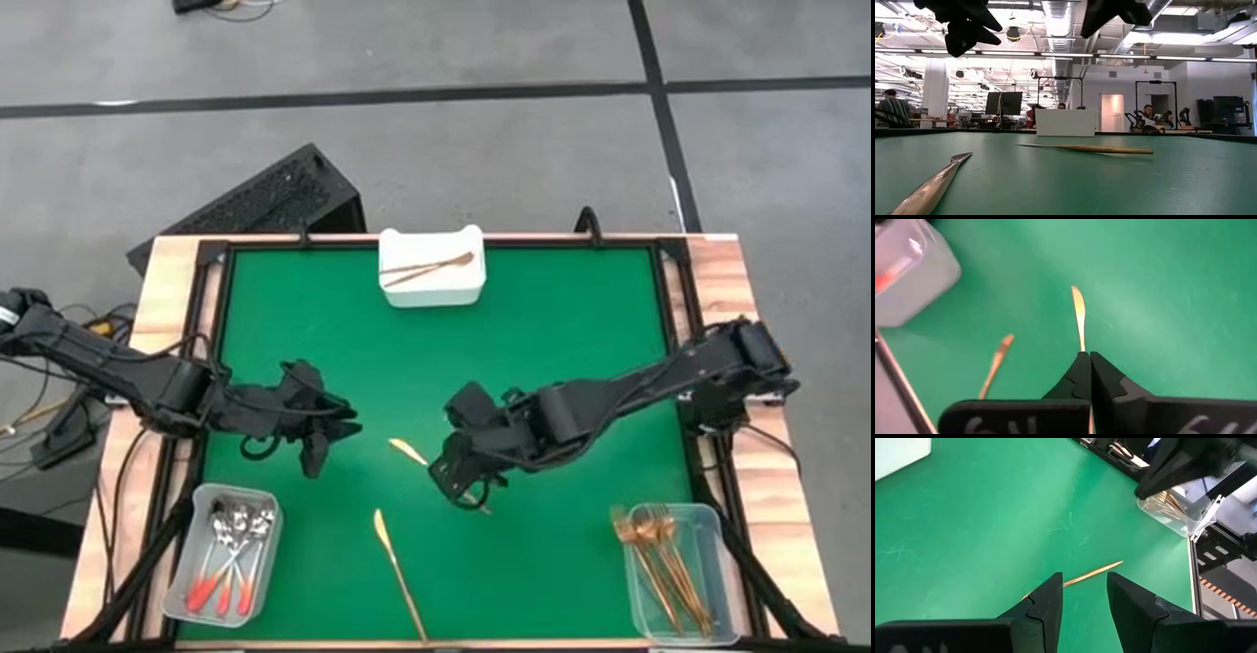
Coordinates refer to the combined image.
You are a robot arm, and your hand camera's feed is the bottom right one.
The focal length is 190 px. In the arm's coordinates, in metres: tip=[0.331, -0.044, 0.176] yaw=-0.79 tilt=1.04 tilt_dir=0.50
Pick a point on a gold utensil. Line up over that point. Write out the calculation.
Gold utensil: at (1093, 573)
Spot straight below the gripper: (1014, 640)
Error right in the picture: about 0.121 m
Error up in the picture: about 0.118 m
Picture right, in the arm's axes = (cos(yaw), sin(yaw)) = (cos(-0.79), sin(-0.79)) = (0.704, -0.710)
Picture up, in the arm's axes = (-sin(yaw), cos(yaw)) = (0.710, 0.704)
Move = error right * picture right + error up * picture up = 0.121 * (0.704, -0.710) + 0.118 * (0.710, 0.704) = (0.169, -0.003) m
New position = tip + move = (0.331, -0.044) + (0.169, -0.003) = (0.500, -0.047) m
Distance to move = sqrt(0.169^2 + (-0.003)^2) = 0.169 m
Already lined up (within 0.02 m)? 0.169 >= 0.02, so no
